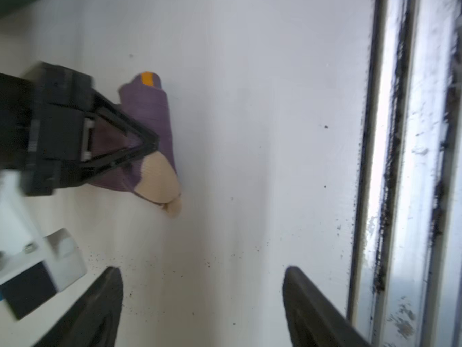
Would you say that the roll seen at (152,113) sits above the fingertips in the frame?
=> yes
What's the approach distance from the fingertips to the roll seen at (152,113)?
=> 14.2 centimetres
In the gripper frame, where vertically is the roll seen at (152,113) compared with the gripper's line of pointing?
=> up: 2.3 centimetres
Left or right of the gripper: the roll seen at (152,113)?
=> left
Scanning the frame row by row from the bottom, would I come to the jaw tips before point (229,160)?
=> yes
